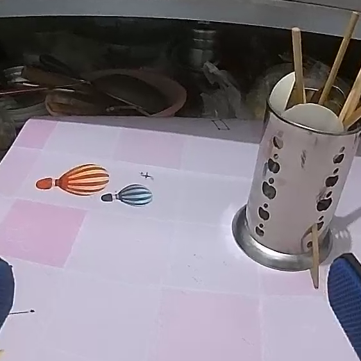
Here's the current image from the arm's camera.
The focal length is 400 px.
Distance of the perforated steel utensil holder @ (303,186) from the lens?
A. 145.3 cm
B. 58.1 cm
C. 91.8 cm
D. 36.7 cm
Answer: D.
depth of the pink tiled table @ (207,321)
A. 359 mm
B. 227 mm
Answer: A.
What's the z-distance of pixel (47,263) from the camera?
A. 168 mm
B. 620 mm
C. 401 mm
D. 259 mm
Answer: C.
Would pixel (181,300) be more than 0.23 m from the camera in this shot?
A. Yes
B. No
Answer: A.
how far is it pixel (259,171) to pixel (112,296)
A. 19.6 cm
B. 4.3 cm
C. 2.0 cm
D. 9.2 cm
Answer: A.
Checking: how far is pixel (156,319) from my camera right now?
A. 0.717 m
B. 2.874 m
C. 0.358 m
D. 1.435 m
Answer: C.
